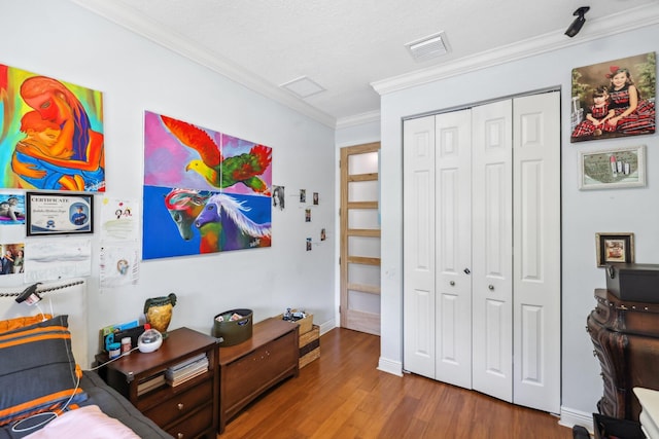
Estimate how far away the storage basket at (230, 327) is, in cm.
222.7
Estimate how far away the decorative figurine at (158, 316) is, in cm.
191.9
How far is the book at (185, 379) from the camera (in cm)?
172.8
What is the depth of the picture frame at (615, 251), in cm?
188.7
